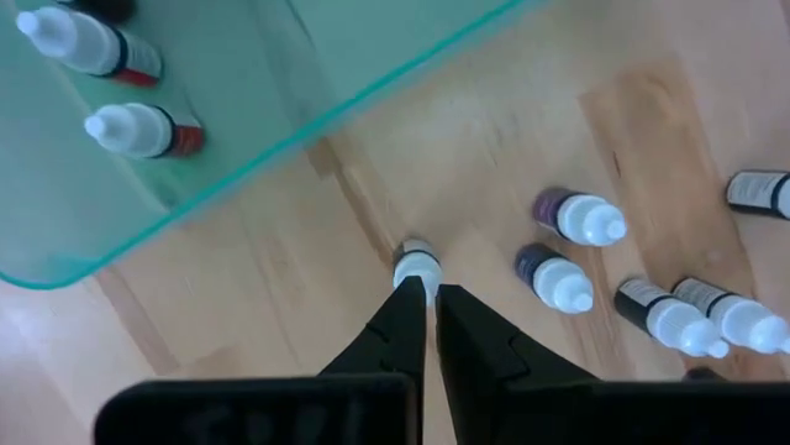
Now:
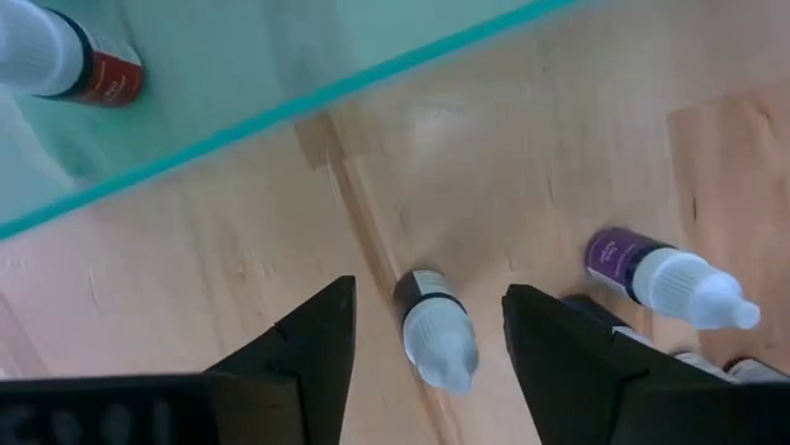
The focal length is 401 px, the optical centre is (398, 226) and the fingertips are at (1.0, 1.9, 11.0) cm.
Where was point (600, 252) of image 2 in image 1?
[539, 207]
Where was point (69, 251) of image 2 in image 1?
[168, 257]
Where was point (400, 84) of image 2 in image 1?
[372, 106]
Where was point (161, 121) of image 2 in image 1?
[215, 161]
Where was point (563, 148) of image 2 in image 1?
[502, 134]
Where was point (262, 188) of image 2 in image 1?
[289, 198]
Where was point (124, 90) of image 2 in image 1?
[192, 145]
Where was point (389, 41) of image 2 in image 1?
[359, 78]
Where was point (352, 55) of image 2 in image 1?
[335, 92]
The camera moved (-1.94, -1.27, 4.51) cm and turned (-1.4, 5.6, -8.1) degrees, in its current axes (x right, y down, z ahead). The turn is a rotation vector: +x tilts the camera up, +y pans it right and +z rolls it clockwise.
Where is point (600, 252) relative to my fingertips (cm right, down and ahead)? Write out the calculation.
Same point in image 1: (539, 207)
Lens distortion: small
With the camera's turn undone = (539, 207) rotated by (1.4, -5.6, 8.1) degrees = (498, 215)
Disparity in x = 498 − 600 = -102 px
Pixels from centre = 498 − 398 = 100 px
Depth = (focal length × move right − pixels from centre × move ahead) ÷ disparity = (401 × (-1.94) − 100 × 4.51) ÷ (-102) = (-777.94 − 451) ÷ (-102) = -1228.94 ÷ (-102) = 12.0 cm
Right of the camera = (x − centre x) × depth ÷ focal length = (600 − 398) × 12.0 ÷ 401 = 6.0 cm
Down from the camera = (y − centre y) × depth ÷ focal length = (252 − 226) × 12.0 ÷ 401 = 0.8 cm
From the fingertips = (right, down, depth) − fingertips = (6.0, 0.8, 12.0) − (1.0, 1.9, 11.0) = (5.0, -1.1, 1.0) cm
Is that point where the fingertips would close? no
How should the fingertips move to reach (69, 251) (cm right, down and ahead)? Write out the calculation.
Same point in image 1: (168, 257)
Lens distortion: small
With the camera's turn undone = (168, 257) rotated by (1.4, -5.6, 8.1) degrees = (111, 211)
Disparity in x = 111 − 69 = 42 px
Pixels from centre = 111 − 398 = -287 px
Depth = (focal length × move right − pixels from centre × move ahead) ÷ disparity = (401 × (-1.94) − (-287) × 4.51) ÷ 42 = (-777.94 − (-1294.37)) ÷ 42 = 516.43 ÷ 42 = 12.3 cm
Right of the camera ≈ -10.3 cm
Down from the camera ≈ 0.8 cm
From the fingertips = (right, down, depth) − fingertips = (-10.3, 0.8, 12.3) − (1.0, 1.9, 11.0) = (-11.3, -1.1, 1.3) cm
Is that point where the fingertips would close? no
